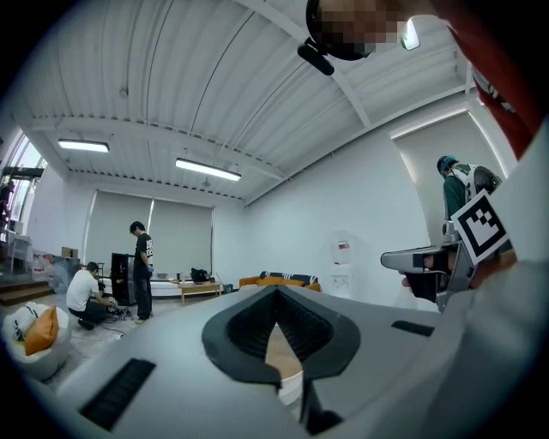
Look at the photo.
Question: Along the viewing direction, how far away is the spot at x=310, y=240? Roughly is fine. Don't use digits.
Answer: Seven feet.

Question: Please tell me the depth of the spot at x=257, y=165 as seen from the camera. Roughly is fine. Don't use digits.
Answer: Eight feet.

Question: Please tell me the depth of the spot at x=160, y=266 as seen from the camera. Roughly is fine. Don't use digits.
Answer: Eight feet.

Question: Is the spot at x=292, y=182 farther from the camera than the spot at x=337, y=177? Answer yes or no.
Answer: Yes.

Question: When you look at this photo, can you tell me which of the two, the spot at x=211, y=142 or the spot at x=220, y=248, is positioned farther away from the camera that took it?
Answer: The spot at x=220, y=248.

